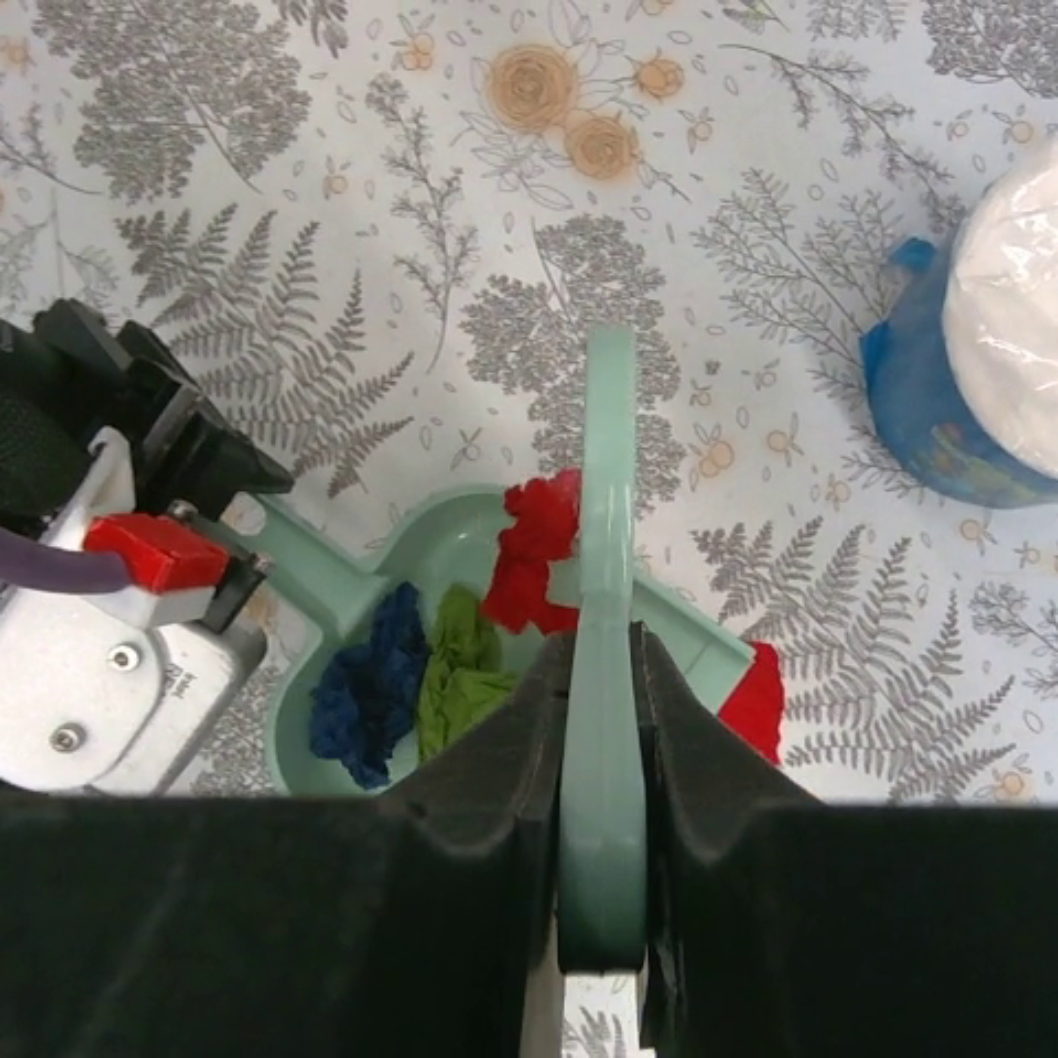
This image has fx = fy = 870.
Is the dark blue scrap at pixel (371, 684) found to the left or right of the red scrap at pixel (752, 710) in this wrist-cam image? left
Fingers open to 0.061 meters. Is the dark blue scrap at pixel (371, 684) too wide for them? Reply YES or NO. NO.
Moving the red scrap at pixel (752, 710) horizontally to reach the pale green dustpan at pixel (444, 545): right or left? left
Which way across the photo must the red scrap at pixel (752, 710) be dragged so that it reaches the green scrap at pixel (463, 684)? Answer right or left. left
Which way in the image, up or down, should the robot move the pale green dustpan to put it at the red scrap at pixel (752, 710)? down
